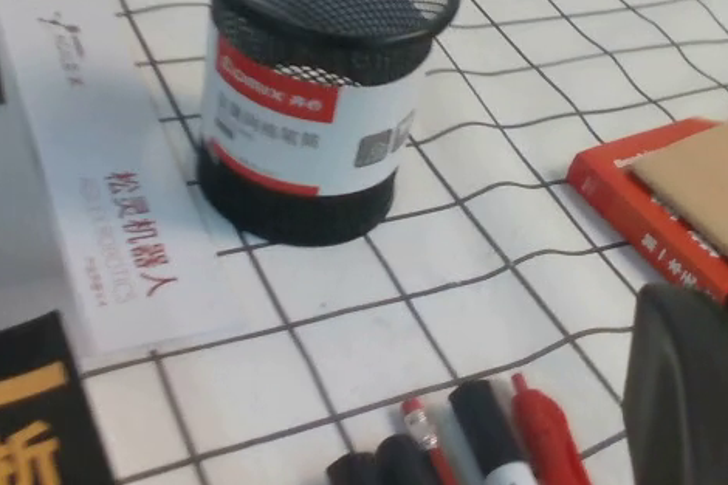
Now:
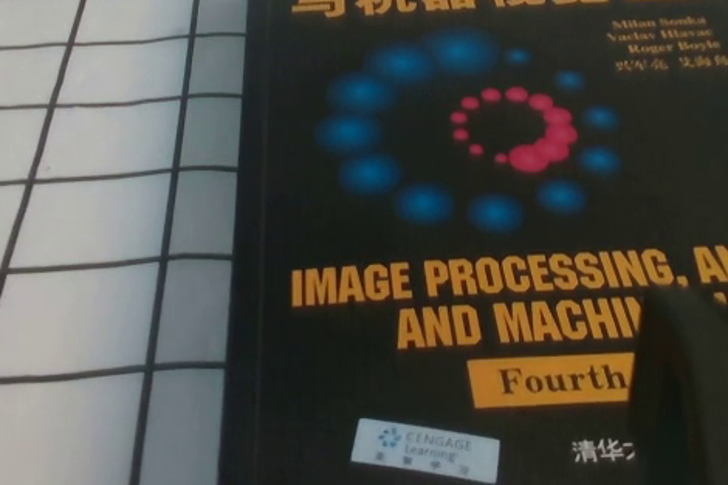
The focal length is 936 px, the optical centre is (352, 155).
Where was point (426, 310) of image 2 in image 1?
out of view
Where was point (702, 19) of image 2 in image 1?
out of view
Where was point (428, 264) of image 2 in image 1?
out of view
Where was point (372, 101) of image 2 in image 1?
out of view
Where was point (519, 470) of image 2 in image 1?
out of view
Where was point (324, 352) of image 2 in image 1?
out of view
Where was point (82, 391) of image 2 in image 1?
out of view
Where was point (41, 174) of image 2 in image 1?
out of view
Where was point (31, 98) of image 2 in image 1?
out of view
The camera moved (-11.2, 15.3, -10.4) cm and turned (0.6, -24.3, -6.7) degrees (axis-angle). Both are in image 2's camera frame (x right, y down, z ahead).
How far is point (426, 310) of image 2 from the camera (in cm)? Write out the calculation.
Same point in image 1: out of view, so can't triangulate
Depth ≈ 23.3 cm
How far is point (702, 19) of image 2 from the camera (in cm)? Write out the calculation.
Same point in image 1: out of view, so can't triangulate
Depth ≈ 31.7 cm
